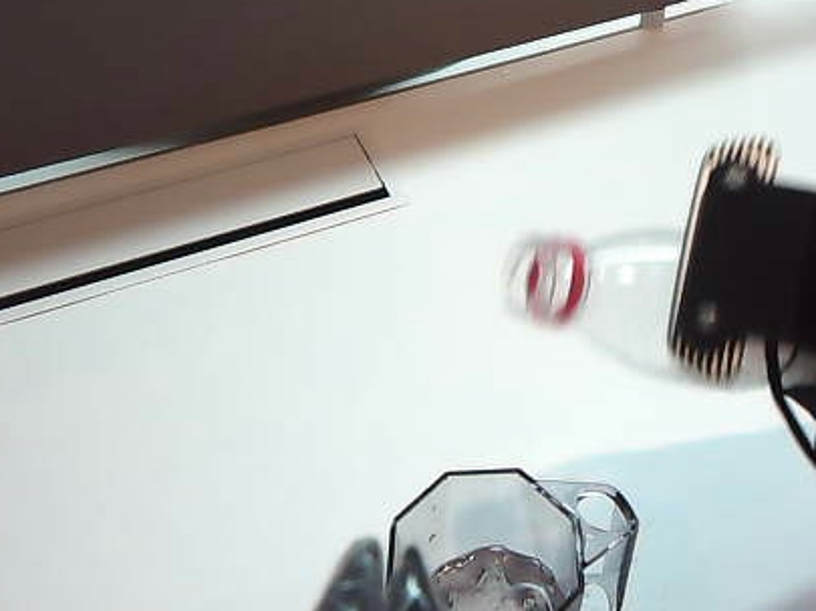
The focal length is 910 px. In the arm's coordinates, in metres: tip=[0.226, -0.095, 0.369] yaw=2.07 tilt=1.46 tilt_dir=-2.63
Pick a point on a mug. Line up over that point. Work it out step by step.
Mug: at (526, 555)
Spot straight below the gripper: below the picture
Error right in the picture ≈ 0.005 m
Error up in the picture ≈ 0.197 m
Picture right, in the arm's axes = (cos(yaw), sin(yaw)) = (cos(2.07), sin(2.07)) = (-0.479, 0.878)
Picture up, in the arm's axes = (-sin(yaw), cos(yaw)) = (-0.878, -0.479)
Move = error right · picture right + error up · picture up = 0.005 · (-0.479, 0.878) + 0.197 · (-0.878, -0.479) = (-0.175, -0.090) m
Target = tip + move = (0.226, -0.095) + (-0.175, -0.090) = (0.051, -0.185) m
Distance to move = √((-0.175)² + (-0.090)²) = 0.197 m
Already lined up (within 0.02 m)? 0.197 ≥ 0.02, so no
